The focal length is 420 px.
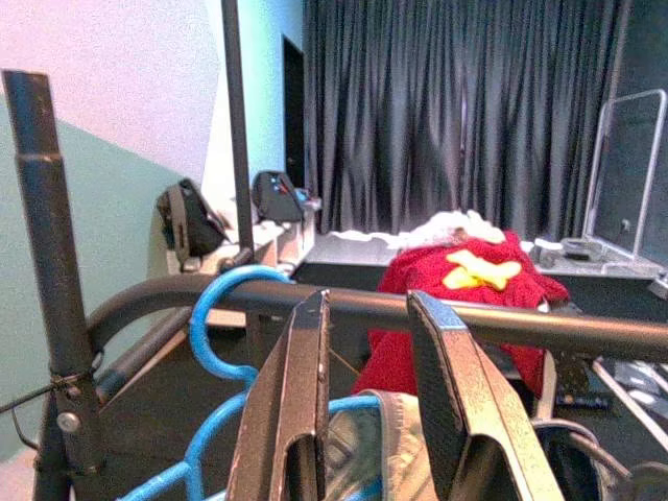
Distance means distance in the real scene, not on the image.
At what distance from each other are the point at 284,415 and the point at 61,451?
0.231 m

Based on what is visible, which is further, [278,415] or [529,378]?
[529,378]

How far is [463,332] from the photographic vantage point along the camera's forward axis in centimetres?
8.5

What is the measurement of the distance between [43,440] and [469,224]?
1646 millimetres

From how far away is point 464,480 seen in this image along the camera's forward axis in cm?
7.1

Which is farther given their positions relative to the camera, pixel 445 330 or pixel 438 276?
pixel 438 276

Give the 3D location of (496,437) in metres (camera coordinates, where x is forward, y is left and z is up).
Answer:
(0.066, -0.026, -0.030)

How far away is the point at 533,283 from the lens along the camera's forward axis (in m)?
1.286

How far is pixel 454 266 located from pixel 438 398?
146.5 cm

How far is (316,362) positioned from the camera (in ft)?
0.256

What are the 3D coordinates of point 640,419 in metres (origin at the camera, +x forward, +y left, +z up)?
(1.437, -1.045, -0.586)

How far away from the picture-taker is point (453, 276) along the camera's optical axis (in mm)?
1429

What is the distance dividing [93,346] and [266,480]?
0.201m

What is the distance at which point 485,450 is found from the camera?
6.7 centimetres

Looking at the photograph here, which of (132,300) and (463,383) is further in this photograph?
(132,300)

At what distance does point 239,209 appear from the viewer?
2.185 feet

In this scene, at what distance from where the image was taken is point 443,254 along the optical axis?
5.287ft

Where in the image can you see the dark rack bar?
[502, 321]
